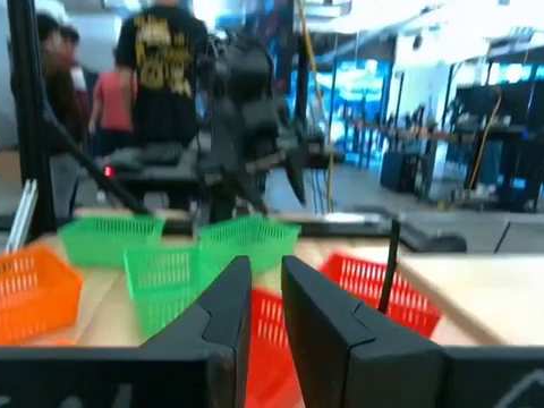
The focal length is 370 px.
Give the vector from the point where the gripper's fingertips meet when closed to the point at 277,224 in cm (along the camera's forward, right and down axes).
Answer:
(56.6, 0.8, 1.9)

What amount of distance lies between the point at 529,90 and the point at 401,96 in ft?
3.986

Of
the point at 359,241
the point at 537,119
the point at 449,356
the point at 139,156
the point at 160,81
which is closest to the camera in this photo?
the point at 449,356

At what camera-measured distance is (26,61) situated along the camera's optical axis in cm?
61.3

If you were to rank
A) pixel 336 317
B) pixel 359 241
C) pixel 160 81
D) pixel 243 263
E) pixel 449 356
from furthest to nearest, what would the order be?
pixel 160 81 → pixel 359 241 → pixel 243 263 → pixel 336 317 → pixel 449 356

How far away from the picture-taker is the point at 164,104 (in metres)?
1.796

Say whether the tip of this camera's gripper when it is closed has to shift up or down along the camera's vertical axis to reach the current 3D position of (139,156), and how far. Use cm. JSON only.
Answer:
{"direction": "up", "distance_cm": 17.2}

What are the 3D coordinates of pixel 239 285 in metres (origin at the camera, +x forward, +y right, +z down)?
(0.082, -0.007, 0.018)

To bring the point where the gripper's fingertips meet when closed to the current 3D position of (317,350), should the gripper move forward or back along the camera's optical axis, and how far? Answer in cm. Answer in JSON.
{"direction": "back", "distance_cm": 3.3}

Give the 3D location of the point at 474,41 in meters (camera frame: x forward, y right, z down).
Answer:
(4.168, 2.157, -1.746)

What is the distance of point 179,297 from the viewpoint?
0.407 meters

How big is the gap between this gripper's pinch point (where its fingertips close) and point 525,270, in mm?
264

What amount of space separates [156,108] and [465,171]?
12.456ft

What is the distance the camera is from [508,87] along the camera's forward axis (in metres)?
4.130

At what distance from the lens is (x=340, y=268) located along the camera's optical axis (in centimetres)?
54.9

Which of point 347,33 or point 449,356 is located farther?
point 347,33

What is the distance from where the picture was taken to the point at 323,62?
4.509 meters

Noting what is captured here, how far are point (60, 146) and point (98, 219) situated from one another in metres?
0.163

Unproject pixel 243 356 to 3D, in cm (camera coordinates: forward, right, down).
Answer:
(6.6, -0.5, 2.8)

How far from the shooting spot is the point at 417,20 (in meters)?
4.254

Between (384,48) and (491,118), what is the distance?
139.3 cm

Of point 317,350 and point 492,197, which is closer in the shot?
point 317,350

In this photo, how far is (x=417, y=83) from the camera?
14.418 ft

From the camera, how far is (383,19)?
435.1 centimetres

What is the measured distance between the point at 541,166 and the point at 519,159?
20.4 centimetres

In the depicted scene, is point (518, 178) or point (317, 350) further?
point (518, 178)

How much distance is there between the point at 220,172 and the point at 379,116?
4408 millimetres
